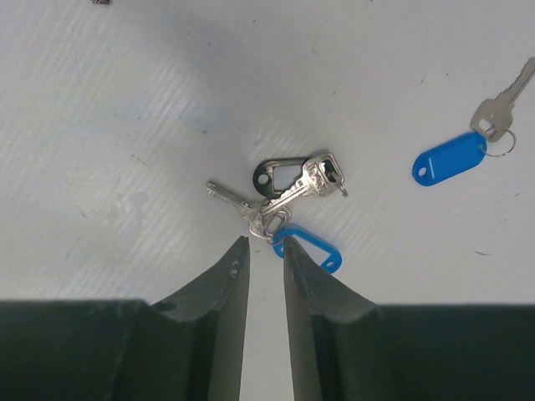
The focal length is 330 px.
Quick question, how long is the single blue-tagged key in cm? No need to be exact.

I'd guess 5 cm.

How far are the dark grey tag at pixel (275,175) and the single blue-tagged key at pixel (451,158) from each other in cm? No need to be exact.

Around 11 cm, point to point.

